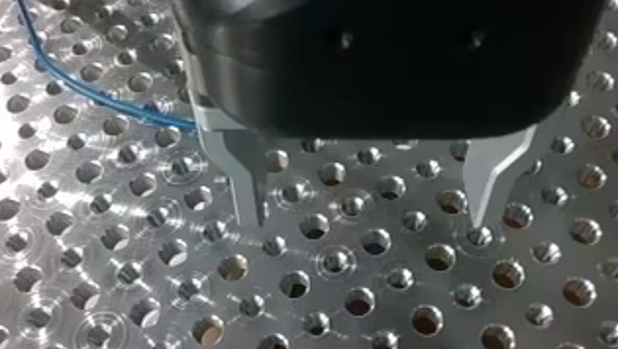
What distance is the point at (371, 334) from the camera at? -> Estimated at 17.0 cm.
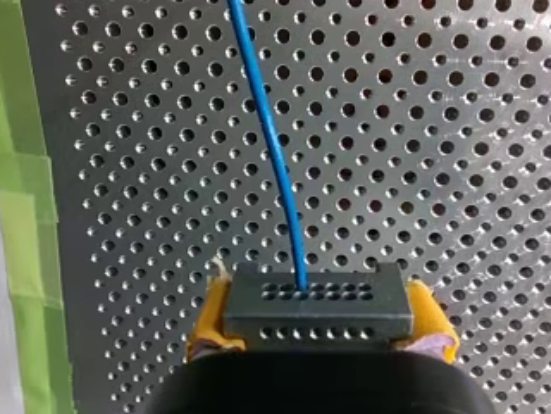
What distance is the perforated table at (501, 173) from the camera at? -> Estimated at 30.9 cm.
